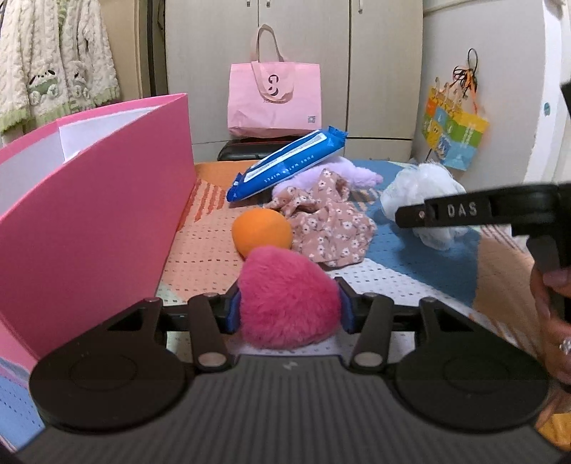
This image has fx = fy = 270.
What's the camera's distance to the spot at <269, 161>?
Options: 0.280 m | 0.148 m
0.280 m
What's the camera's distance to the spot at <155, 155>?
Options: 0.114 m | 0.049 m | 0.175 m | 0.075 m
0.175 m
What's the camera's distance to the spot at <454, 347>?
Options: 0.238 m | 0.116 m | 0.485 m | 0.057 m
0.057 m
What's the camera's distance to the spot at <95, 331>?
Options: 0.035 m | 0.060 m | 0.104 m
0.060 m
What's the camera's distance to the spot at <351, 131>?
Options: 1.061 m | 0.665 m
1.061 m
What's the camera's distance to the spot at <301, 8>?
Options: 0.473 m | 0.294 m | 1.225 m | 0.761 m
0.761 m
